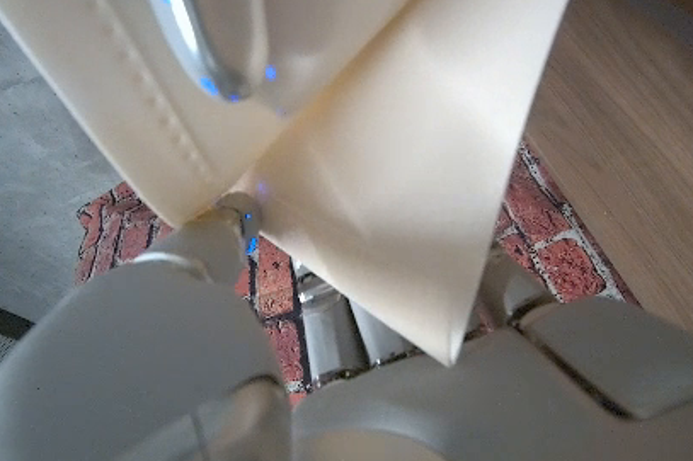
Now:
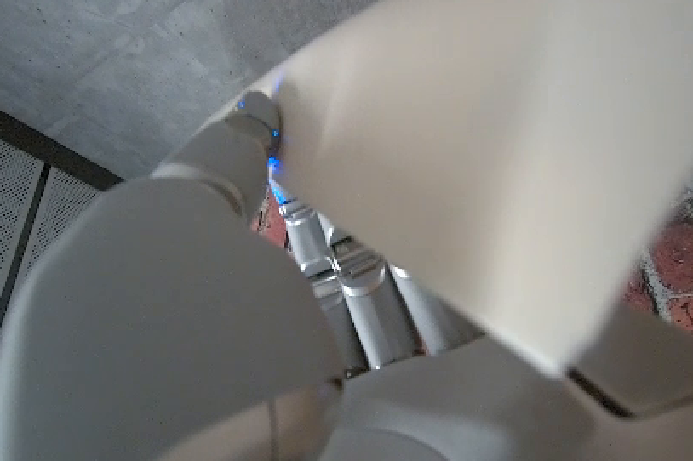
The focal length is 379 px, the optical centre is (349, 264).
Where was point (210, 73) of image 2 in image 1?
[50, 155]
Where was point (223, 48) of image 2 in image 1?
[68, 132]
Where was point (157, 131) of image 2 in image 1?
out of view
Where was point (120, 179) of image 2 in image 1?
out of view
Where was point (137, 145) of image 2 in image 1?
out of view
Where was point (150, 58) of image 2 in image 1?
out of view
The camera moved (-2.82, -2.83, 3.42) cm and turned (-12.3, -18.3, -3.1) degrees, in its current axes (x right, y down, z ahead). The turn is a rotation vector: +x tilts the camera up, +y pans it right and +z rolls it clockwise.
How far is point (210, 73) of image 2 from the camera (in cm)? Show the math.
In image 1: (50, 155)
Lens distortion: small, but non-square pixels can throw off triangulation
Depth by eye ≈ 98.6 cm
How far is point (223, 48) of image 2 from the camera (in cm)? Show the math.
In image 1: (68, 132)
Lens distortion: small, but non-square pixels can throw off triangulation
Depth by eye ≈ 92.4 cm
